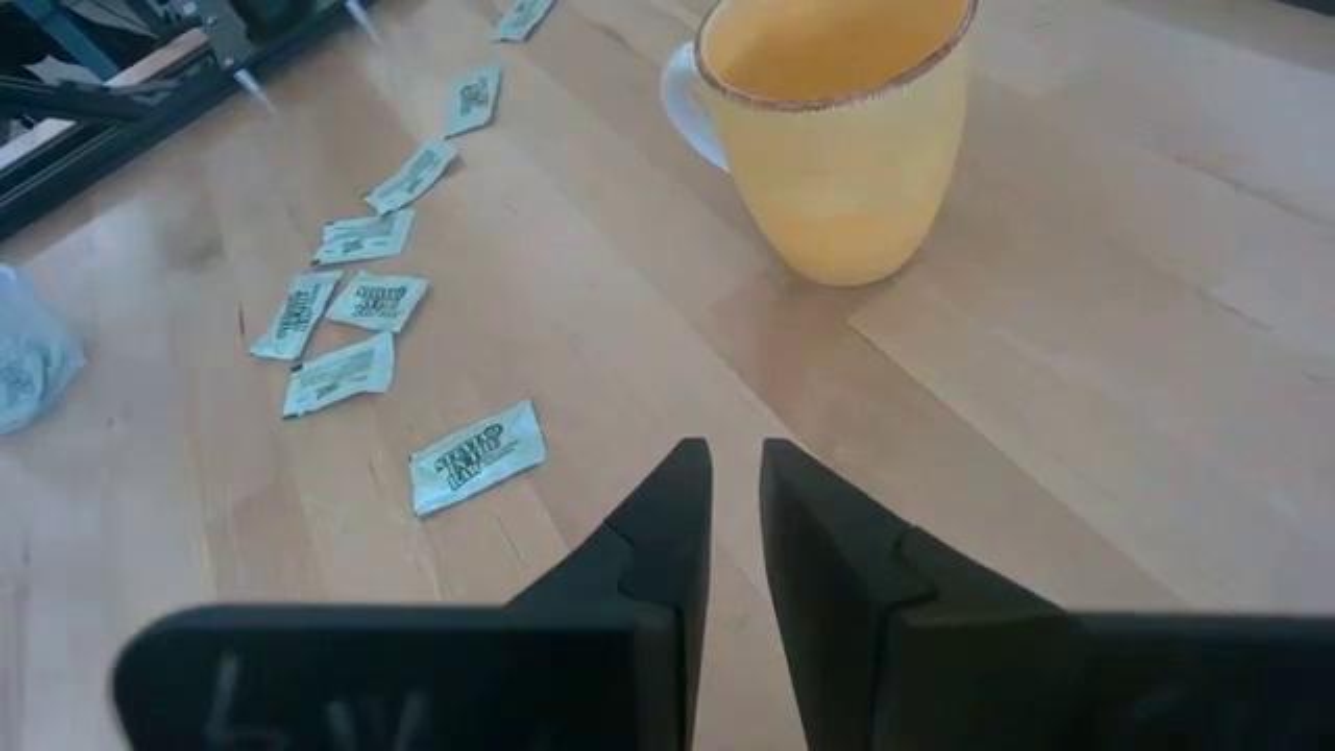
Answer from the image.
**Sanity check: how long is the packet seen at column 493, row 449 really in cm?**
6.0

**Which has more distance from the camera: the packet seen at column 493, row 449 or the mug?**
packet

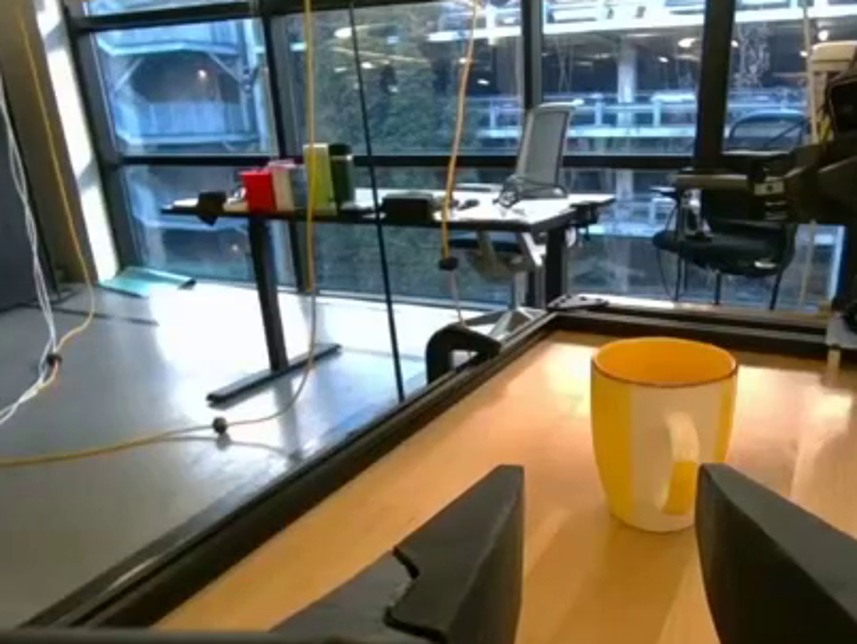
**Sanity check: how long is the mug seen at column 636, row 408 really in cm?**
12.2

